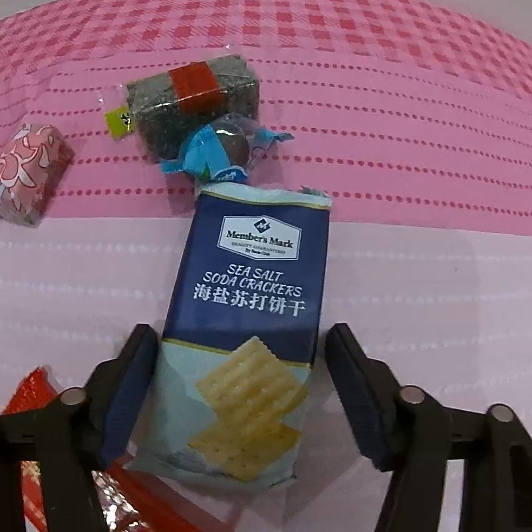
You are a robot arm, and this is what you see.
Question: Estimate the camera's range to the bench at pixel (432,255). Round it.
Answer: ~0.14 m

Question: Looking at the picture, what's the actual width of the soda cracker pack? Round it.
Answer: ~0.05 m

Question: Compute the depth of the dark seaweed bar in camera coordinates. Round it.
Answer: ~0.13 m

